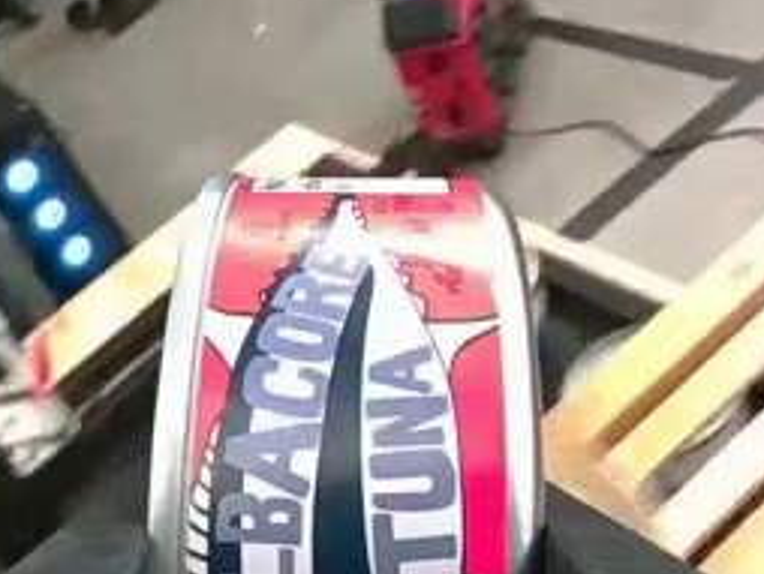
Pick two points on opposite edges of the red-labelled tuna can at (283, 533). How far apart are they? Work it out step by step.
Real span ≈ 3.3 cm
Opposite edges: (151, 533), (530, 533)
Apparent span = 530 - 151 = 379 px
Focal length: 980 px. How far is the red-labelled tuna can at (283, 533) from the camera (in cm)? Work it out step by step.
Depth = focal length · real span / apparent span = 980 · 3.3 / 379 = 8.5 cm
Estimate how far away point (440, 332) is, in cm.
8.7
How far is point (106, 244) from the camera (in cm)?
226.7
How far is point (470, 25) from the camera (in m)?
1.942
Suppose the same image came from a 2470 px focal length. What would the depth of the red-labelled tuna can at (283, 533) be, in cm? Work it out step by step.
Depth = focal length · real span / apparent span = 2470 · 3.3 / 379 = 21.5 cm
